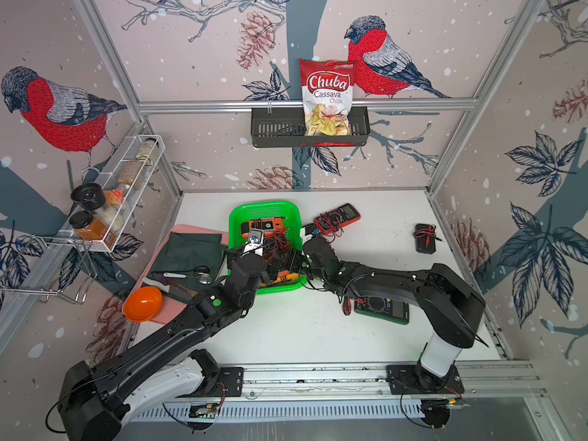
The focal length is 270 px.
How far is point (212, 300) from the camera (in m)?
0.54
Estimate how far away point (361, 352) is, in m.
0.82
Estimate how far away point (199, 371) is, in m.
0.63
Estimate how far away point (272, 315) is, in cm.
88.4
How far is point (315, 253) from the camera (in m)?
0.66
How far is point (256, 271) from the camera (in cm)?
54.6
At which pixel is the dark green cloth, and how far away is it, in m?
(179, 250), 1.018 m
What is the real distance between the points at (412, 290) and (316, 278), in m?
0.28
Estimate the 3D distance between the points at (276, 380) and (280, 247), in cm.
41.0
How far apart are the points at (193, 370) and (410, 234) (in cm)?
88.1
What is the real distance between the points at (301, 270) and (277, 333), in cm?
23.9
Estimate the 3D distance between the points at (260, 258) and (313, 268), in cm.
17.4
